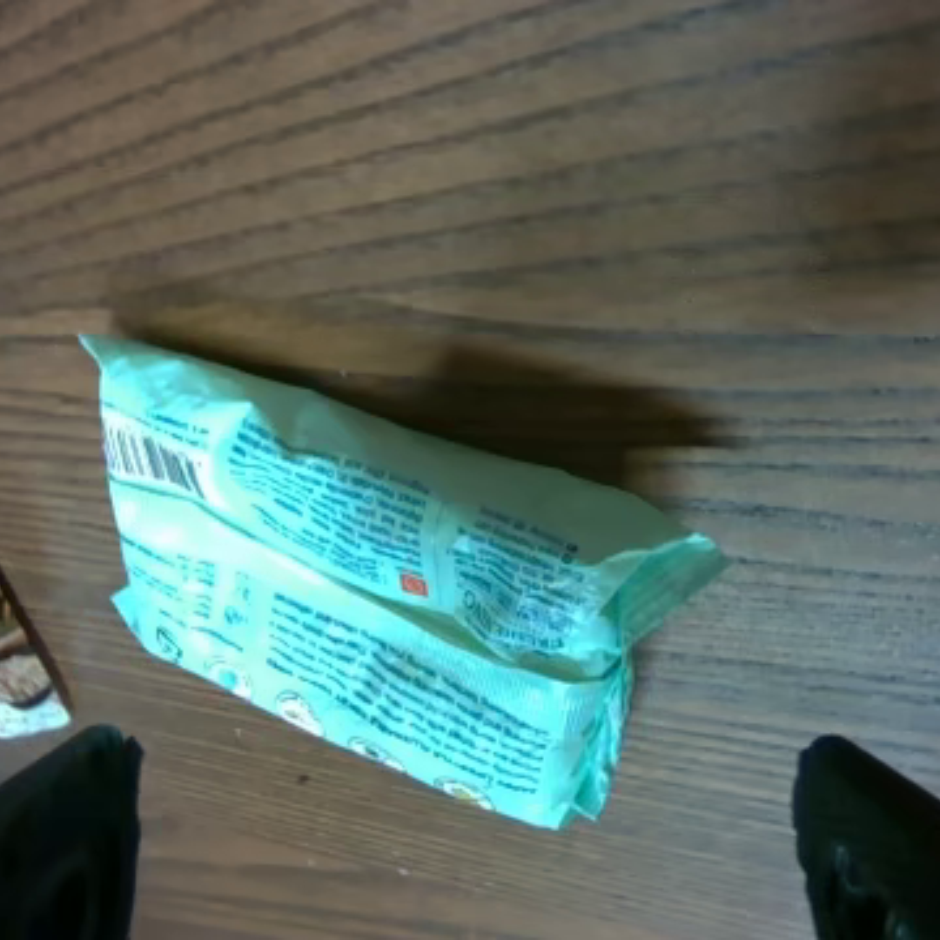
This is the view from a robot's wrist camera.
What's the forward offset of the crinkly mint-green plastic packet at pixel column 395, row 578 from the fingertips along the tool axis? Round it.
About 6 centimetres along the axis.
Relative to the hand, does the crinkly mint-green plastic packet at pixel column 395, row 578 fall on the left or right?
Easy: left.
